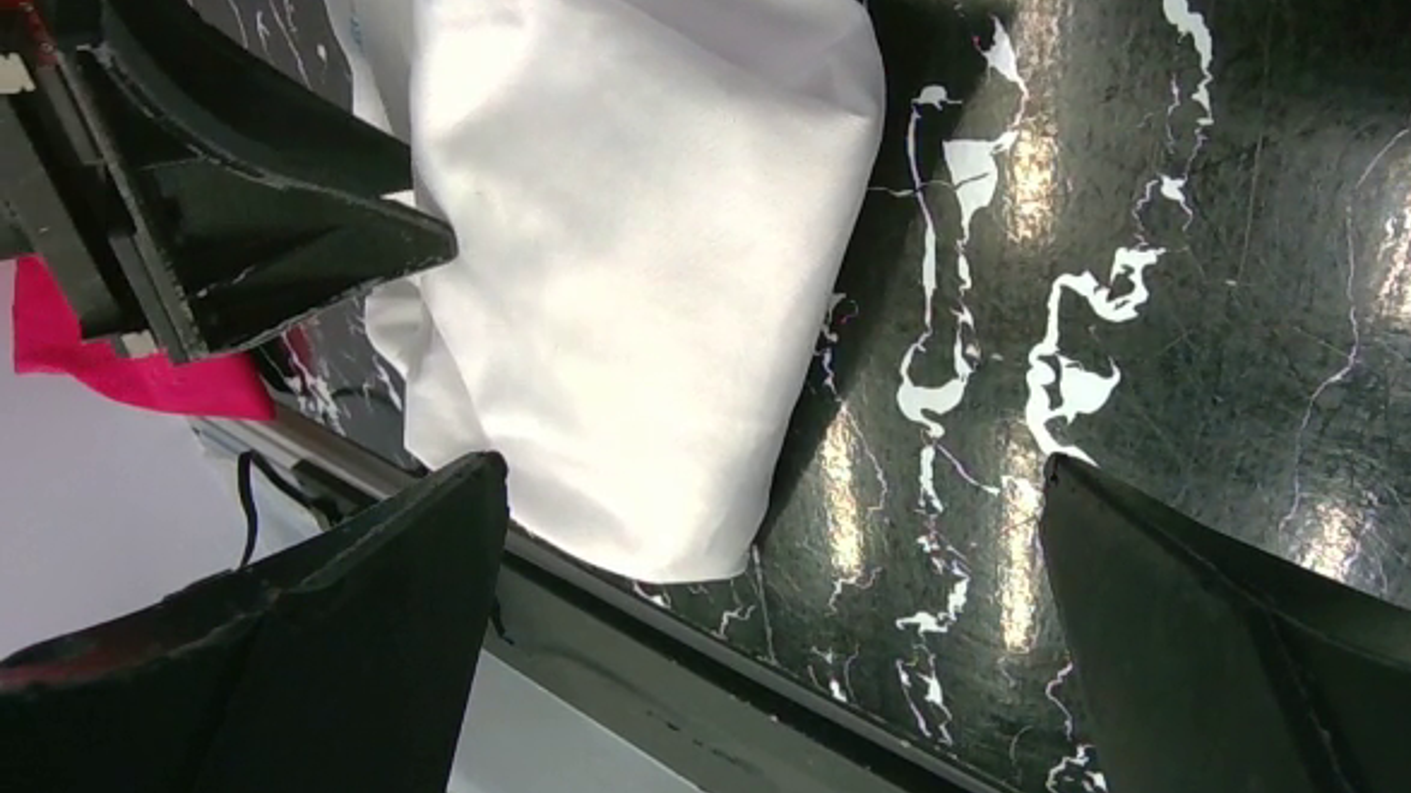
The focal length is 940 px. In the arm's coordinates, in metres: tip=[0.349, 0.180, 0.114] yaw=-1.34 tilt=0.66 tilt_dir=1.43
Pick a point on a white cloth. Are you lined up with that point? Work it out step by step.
White cloth: pixel (633, 97)
Going straight down, the gripper lands at: (1034, 214)
Gap right in the image ≈ -0.085 m
Gap up in the image ≈ 0.022 m
Image right, in the arm's axes = (cos(yaw), sin(yaw)) = (cos(-1.34), sin(-1.34)) = (0.229, -0.973)
Image up, in the arm's axes = (-sin(yaw), cos(yaw)) = (0.973, 0.229)
Move = gap right × image right + gap up × image up = -0.085 × (0.229, -0.973) + 0.022 × (0.973, 0.229) = (0.002, 0.088) m
Goal = tip + move = (0.349, 0.180) + (0.002, 0.088) = (0.351, 0.268) m
Distance to move = √(0.002² + 0.088²) = 0.088 m
Lined up (within 0.02 m)? 0.088 ≥ 0.02, so no
